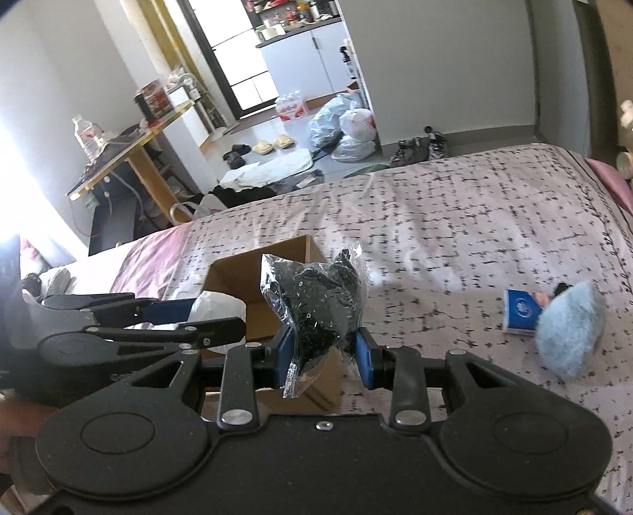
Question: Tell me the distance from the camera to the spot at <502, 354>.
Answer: 27.6 centimeters.

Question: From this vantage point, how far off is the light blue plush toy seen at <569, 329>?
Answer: 20.1 centimeters.

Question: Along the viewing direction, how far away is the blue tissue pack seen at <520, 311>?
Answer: 27.6 centimeters.

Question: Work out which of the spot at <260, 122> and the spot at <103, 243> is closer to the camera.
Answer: The spot at <103, 243>.

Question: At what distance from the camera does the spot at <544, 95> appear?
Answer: 100.2 centimeters.

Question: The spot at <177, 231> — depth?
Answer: 70.9 centimeters.

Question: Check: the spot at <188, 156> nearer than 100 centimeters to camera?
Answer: No.

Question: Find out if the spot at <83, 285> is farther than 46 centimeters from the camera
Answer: Yes.

